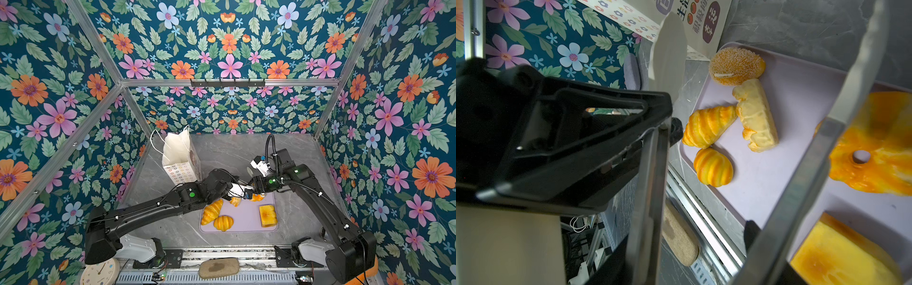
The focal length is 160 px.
Work out how far pixel column 839, row 193 is from the camera's viewpoint. No need to be exact. 214 mm
Estimate depth: pixel column 832, row 173. No need to be exact. 205 mm
What is the depth value of pixel column 826, row 28? No need to be exact. 231 mm
What depth does the camera see pixel column 534, row 65 at? No need to be exact. 529 mm
I'd like the distance from the camera to pixel column 547, row 186. No need to be exact. 75 mm
If you measured from the camera, would pixel column 728, row 12 or pixel column 537, row 230 be closer? pixel column 537, row 230
